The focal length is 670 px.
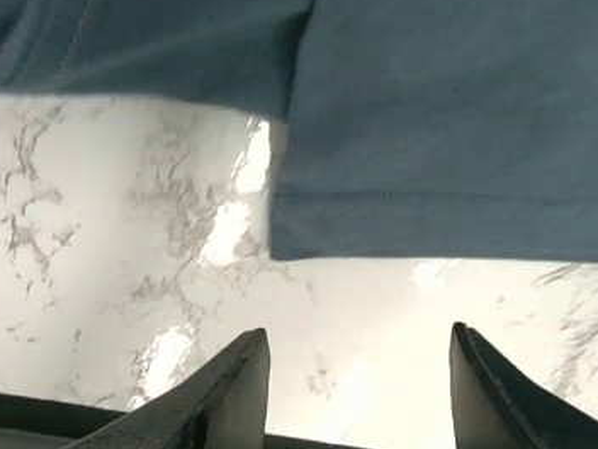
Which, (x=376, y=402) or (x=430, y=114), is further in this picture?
(x=376, y=402)

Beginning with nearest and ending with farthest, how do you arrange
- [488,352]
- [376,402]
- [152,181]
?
[488,352], [152,181], [376,402]

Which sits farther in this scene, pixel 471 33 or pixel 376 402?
pixel 376 402

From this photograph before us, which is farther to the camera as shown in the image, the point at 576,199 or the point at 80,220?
the point at 576,199

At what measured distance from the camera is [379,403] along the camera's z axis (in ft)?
0.810

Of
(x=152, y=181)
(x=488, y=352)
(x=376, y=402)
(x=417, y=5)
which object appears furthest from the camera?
(x=376, y=402)

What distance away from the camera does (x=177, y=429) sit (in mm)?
90

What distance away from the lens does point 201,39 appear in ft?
0.505

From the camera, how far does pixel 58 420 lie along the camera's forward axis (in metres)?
0.219

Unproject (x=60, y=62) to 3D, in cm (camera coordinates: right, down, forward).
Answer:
(-4.7, -3.2, 14.0)

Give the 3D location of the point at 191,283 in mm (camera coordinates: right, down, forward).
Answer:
(-32, 18, 202)

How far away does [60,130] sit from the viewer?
171 mm

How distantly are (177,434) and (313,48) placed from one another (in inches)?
4.11

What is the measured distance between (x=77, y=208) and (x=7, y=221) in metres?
0.018

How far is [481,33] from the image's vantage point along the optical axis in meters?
0.171

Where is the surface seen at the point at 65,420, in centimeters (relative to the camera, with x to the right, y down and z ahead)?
(-7.5, 6.4, 22.0)

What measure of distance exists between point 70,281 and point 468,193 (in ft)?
0.393

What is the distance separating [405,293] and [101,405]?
0.106 meters

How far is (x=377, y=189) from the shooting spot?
0.642 ft

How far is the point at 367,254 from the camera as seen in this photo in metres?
0.209

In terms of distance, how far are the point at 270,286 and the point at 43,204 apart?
0.069 metres

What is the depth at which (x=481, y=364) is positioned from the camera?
0.113m

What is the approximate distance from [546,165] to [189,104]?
0.360 ft
